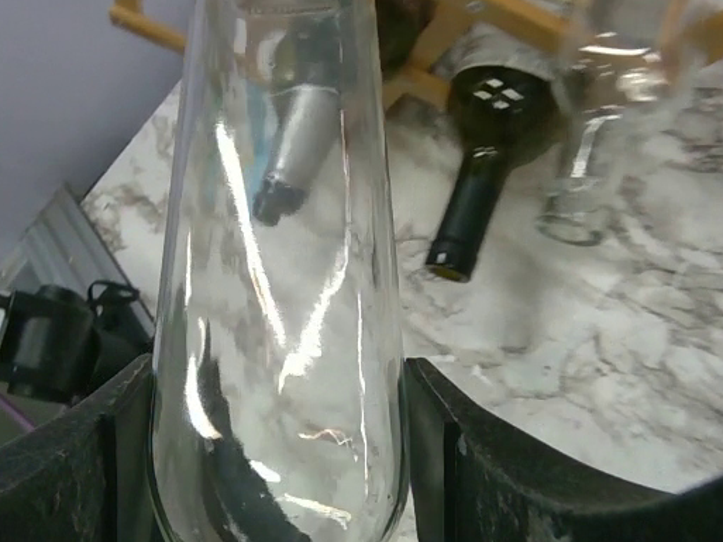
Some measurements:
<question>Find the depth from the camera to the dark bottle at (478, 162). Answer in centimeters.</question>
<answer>About 37cm.</answer>
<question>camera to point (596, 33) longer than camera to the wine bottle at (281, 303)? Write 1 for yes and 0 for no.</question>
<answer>1</answer>
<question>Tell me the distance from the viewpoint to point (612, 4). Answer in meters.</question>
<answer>About 0.27m.</answer>
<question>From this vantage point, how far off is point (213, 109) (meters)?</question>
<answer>About 0.15m.</answer>
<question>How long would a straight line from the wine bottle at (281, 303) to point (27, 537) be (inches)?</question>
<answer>About 3in.</answer>
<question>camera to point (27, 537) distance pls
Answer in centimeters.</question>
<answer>About 6cm.</answer>
